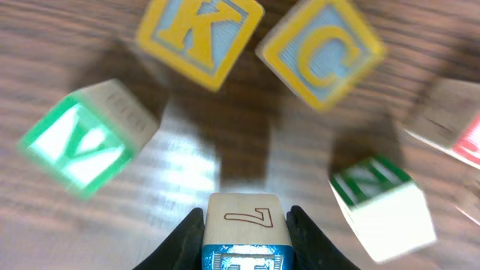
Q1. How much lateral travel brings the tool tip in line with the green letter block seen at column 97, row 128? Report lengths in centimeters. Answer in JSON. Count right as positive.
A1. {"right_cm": -4.9}

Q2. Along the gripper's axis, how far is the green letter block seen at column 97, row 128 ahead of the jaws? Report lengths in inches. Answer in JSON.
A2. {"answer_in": 0.2}

